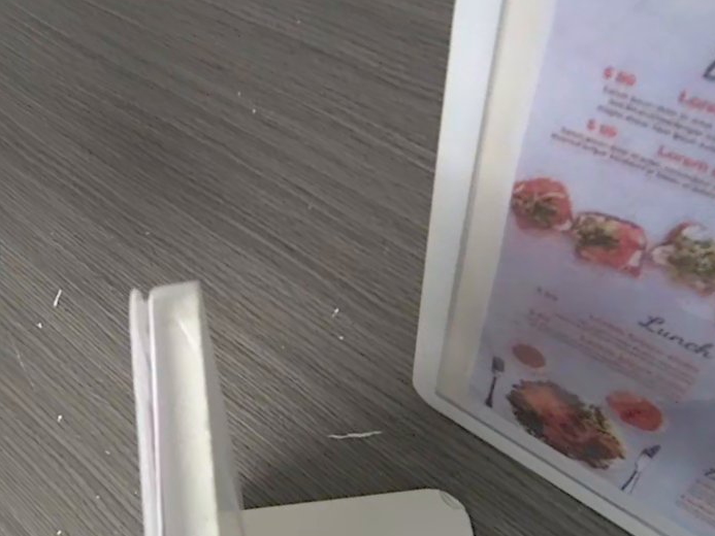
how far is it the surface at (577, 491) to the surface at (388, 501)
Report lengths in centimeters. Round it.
7 centimeters
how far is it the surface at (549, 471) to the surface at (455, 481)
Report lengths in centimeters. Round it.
4 centimeters
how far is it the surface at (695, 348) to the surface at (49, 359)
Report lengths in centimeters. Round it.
30 centimeters
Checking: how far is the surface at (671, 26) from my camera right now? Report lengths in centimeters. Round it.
15 centimeters
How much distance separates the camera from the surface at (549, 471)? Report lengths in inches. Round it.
11 inches
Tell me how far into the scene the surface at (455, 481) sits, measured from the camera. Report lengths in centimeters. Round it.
29 centimeters
